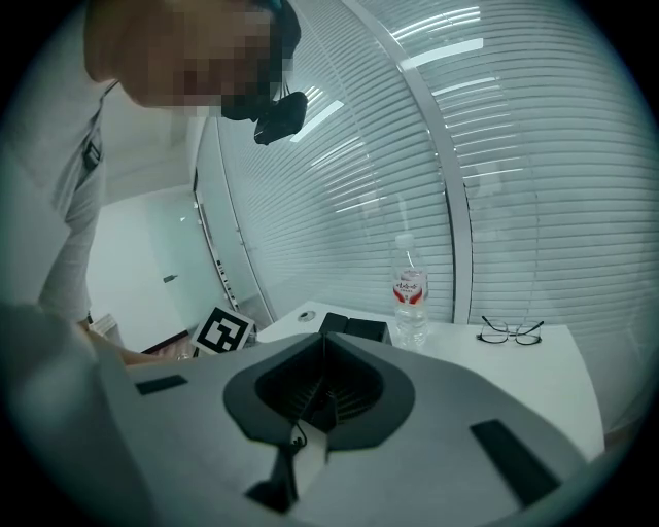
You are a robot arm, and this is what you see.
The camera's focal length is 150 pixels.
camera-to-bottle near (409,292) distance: 25.2 cm
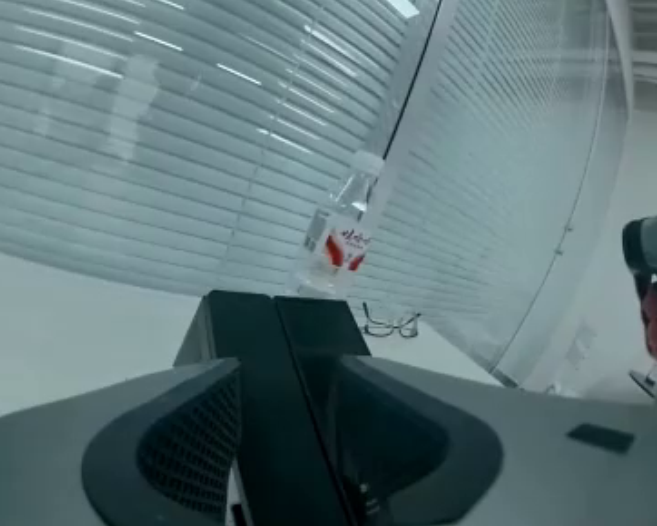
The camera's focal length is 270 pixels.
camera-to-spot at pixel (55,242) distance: 22.4 cm
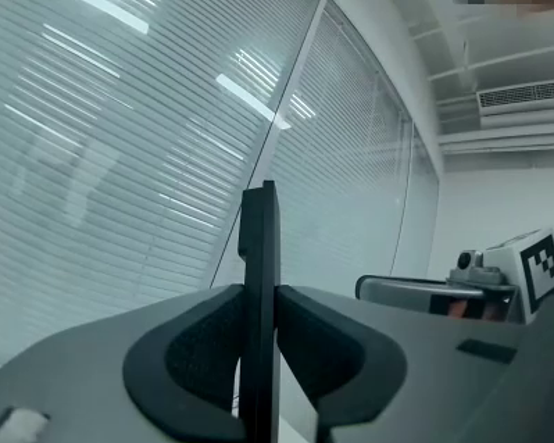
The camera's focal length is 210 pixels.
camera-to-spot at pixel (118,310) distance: 37.5 cm
